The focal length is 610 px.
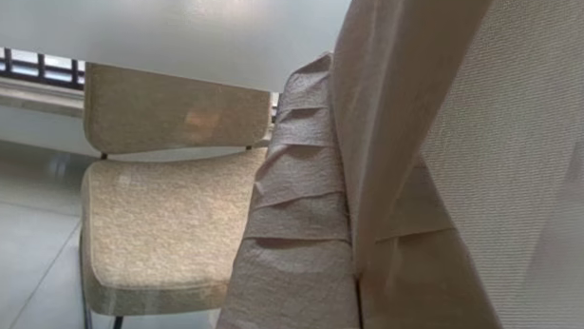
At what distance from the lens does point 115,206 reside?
1445 mm

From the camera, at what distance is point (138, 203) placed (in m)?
1.464

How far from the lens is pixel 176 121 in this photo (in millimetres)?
1524

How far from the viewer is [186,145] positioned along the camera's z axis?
5.106 feet

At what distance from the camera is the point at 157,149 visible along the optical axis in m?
1.536

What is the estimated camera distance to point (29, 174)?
1992mm

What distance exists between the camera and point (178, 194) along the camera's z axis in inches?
59.67

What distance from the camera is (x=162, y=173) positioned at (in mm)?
1563

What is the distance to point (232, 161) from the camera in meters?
1.618
